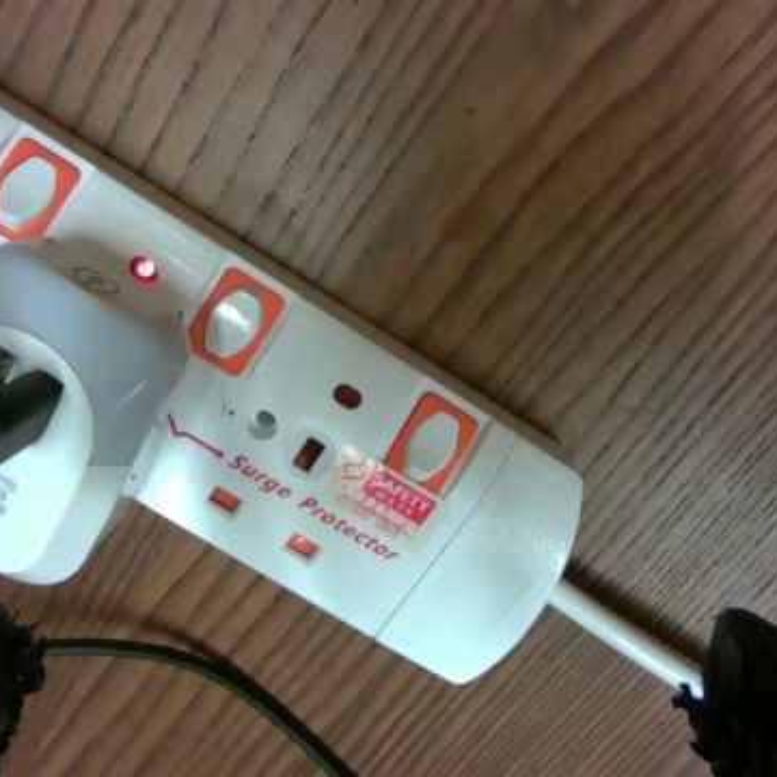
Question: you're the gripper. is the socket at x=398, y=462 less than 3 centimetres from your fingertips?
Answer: No.

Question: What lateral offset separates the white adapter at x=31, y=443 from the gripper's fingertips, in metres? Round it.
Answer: Estimate: 0.06 metres to the left.

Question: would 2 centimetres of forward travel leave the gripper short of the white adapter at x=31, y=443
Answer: Yes.

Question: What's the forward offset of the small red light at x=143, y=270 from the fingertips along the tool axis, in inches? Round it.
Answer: About 3 inches, forward only.

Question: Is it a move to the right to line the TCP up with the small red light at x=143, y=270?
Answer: No.

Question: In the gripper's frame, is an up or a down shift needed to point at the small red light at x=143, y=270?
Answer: It's up in the gripper's frame.

